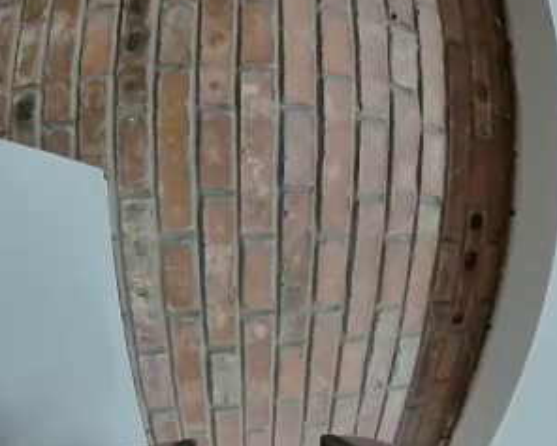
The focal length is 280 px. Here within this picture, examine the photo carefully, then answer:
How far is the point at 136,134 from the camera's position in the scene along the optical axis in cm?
38.0

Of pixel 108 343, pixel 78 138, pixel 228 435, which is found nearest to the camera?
pixel 108 343

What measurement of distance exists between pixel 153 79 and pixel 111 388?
1.426 feet

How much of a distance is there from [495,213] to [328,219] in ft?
1.152

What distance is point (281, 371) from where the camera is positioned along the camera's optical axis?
0.431 meters

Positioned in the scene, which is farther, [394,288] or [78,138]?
[394,288]

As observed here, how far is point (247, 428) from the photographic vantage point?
16.71 inches

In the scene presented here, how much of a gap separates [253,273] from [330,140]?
0.754 feet

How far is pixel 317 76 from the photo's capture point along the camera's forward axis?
1.394 feet

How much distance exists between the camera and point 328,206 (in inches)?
17.08

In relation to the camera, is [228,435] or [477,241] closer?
[228,435]

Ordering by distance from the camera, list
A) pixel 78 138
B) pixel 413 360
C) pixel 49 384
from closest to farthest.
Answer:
1. pixel 49 384
2. pixel 78 138
3. pixel 413 360

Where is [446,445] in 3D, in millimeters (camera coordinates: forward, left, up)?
(515, -444, -527)

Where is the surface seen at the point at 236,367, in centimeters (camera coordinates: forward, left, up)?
(41.6, 6.9, -23.4)

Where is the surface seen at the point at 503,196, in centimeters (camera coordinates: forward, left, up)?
(49.7, -43.8, 7.3)

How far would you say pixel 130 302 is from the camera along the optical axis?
1.255 feet

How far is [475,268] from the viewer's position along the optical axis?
492mm

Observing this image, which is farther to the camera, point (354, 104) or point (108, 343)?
point (354, 104)

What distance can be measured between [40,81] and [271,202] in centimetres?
40.0

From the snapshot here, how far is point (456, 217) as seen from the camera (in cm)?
47.8

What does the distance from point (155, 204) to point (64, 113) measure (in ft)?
0.643

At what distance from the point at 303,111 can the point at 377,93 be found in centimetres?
12.6

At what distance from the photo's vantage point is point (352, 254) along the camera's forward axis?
0.444m
